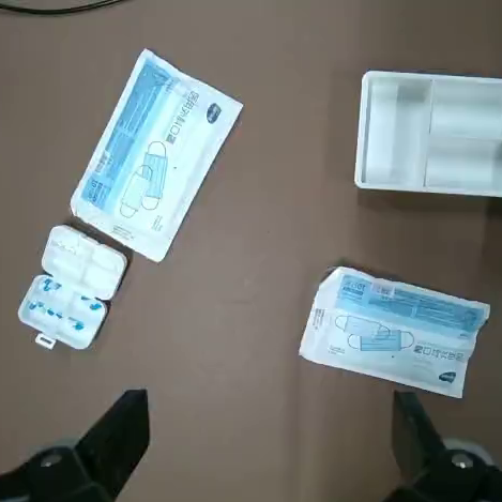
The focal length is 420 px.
[request] If the lid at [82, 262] and the blue-white printed pack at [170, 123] were moved into a crowded drawer, which would need the larger clear patch, the blue-white printed pack or the lid?
[reply] the blue-white printed pack
[request] If claim one is that the blue-white printed pack is narrower than the lid and claim two is that the blue-white printed pack is wider than the lid, which is accurate, claim two or claim one?
[reply] claim two
[request] From the camera's viewpoint, would 'go left of the lid' be a good hint for finding the blue-white printed pack?
[reply] no
[request] Sweeping your gaze down the frame from its upper edge, which would you notice first, the blue-white printed pack or the lid?
[reply] the blue-white printed pack
[request] Looking from the camera, where would a wedge on the blue-white printed pack stop it from drifting sideways into the lid, left or right?
[reply] left
[request] Which is safer from a crop that removes the top part of the photo, the blue-white printed pack or the lid?
[reply] the lid
